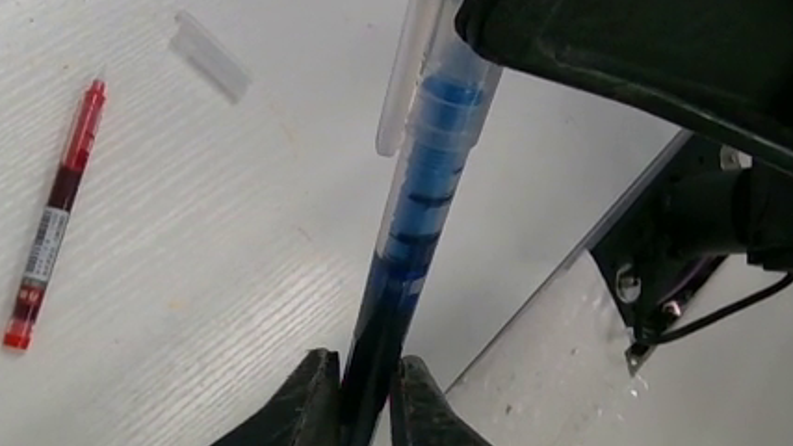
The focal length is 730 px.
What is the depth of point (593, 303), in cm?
50.8
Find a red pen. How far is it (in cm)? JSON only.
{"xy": [45, 248], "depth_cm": 29.2}
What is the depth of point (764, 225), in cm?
46.0
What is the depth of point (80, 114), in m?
0.303
